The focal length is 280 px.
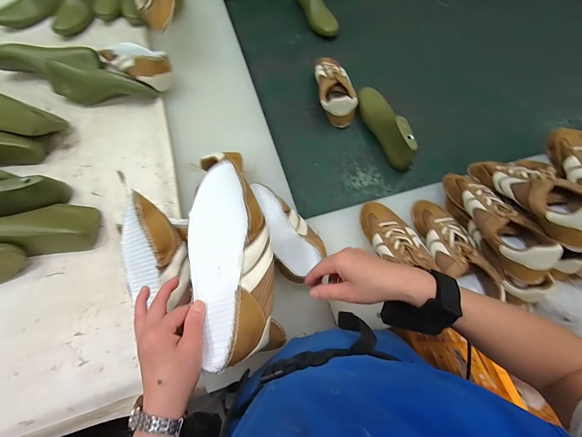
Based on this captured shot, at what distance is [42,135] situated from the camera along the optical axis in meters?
0.63

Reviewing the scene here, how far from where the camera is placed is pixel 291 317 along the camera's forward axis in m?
0.51

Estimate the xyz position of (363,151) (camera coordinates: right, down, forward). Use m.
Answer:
(0.184, -0.171, 0.710)

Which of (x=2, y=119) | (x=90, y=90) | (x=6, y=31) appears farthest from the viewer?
(x=6, y=31)

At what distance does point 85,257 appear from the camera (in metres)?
0.56

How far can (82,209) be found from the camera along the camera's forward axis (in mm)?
568

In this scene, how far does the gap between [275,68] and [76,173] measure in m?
0.57

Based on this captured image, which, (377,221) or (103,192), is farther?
(103,192)

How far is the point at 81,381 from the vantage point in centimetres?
46.7

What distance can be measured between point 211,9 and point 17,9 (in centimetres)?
54.5

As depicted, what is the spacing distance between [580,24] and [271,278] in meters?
1.06

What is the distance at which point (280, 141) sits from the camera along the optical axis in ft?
2.29

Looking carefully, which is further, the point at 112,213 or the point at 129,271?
the point at 112,213

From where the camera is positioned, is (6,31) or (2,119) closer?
(2,119)

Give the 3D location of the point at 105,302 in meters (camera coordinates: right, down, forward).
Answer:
(-0.349, 0.157, 0.524)

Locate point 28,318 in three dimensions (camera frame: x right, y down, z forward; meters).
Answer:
(-0.477, 0.181, 0.506)

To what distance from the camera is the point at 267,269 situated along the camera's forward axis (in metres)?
0.35

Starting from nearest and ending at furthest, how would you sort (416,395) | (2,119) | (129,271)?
(416,395) < (129,271) < (2,119)

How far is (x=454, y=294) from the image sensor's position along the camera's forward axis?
0.965 ft

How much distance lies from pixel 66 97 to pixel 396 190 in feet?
2.75

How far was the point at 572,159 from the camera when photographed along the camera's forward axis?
48.9cm

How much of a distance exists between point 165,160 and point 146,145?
72 mm

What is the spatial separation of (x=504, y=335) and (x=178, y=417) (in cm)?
33.1
